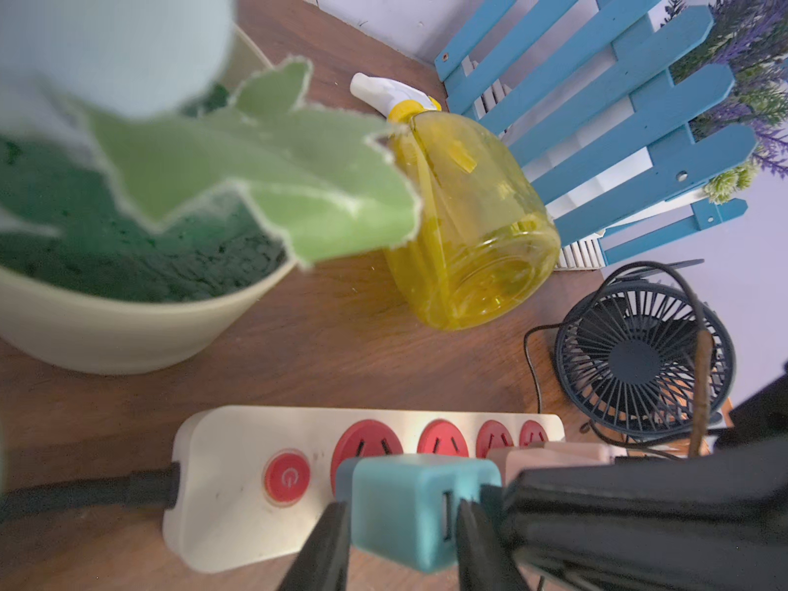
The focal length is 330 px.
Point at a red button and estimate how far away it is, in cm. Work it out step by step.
Pixel: (287, 478)
Endpoints: (263, 478), (311, 478)
Size in pixels = 311 − 263 = 48 px
True size ≈ 1.7 cm
Depth = focal length × true size ÷ size in pixels = 330 × 1.7 ÷ 48 = 11.7 cm
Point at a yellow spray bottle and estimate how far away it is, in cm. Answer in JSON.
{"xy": [478, 245], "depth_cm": 17.3}
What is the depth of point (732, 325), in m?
0.48
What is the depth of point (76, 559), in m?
0.10
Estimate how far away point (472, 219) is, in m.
0.18
